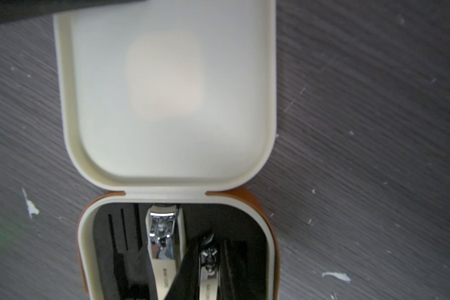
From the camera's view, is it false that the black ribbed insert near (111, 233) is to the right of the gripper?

yes

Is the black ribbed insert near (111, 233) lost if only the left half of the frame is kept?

no

